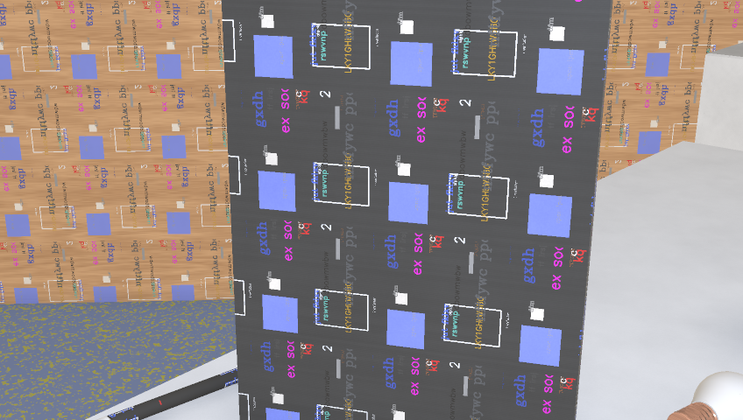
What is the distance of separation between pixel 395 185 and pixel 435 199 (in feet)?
0.058

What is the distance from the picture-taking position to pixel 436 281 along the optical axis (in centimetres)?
39.6

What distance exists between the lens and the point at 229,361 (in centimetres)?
51.8

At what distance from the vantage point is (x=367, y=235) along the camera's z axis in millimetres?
398

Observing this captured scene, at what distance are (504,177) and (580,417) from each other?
157 millimetres

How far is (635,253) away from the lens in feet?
2.235

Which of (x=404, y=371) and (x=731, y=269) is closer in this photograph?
(x=404, y=371)

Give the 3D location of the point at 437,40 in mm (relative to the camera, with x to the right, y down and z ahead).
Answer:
(26, -66, 364)

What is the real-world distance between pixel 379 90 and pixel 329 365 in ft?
0.424

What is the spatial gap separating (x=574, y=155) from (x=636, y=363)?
0.202 metres

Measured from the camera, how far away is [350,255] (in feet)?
1.320

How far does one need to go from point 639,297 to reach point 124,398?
188.0cm

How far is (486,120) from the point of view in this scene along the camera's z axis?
36.9 centimetres

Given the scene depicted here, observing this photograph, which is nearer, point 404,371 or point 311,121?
point 311,121

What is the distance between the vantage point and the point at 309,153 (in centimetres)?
39.3

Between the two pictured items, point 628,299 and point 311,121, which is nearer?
point 311,121

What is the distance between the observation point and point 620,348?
21.14 inches

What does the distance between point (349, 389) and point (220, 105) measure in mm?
2285

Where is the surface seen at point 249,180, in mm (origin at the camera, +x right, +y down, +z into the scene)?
(-53, -13, 404)

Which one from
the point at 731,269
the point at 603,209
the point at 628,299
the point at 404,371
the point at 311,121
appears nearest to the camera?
the point at 311,121

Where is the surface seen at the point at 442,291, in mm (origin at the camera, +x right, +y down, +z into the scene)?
(30, 35, 396)

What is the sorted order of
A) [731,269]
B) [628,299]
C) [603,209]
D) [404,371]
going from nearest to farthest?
[404,371]
[628,299]
[731,269]
[603,209]

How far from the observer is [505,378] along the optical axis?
40.1cm
